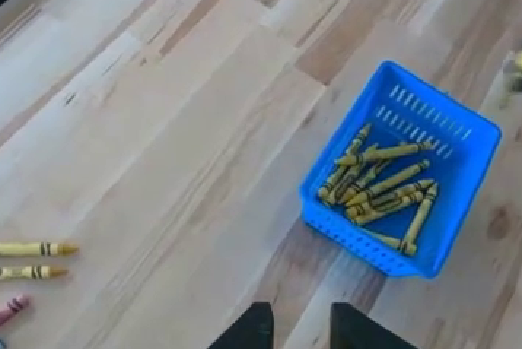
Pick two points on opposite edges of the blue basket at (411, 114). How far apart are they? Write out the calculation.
True size ≈ 15.1 cm
Opposite edges: (355, 253), (450, 98)
Size in the image = √((450 − 355)² + (253 − 98)²) = 182 px
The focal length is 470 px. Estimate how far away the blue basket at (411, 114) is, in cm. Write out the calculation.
Depth = focal length × true size ÷ size in the image = 470 × 15.1 ÷ 182 = 39.0 cm
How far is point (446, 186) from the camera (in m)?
0.409
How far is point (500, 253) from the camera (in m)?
0.411
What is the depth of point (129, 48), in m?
0.418
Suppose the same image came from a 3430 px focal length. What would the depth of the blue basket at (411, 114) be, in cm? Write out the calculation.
Depth = focal length × true size ÷ size in the image = 3430 × 15.1 ÷ 182 = 284.6 cm
